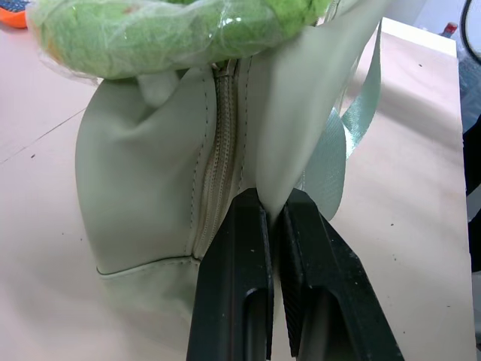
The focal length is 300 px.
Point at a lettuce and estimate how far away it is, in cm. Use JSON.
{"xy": [173, 30], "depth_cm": 7.0}
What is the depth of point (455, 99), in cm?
44.0
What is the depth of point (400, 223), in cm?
26.1
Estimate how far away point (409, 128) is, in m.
0.365
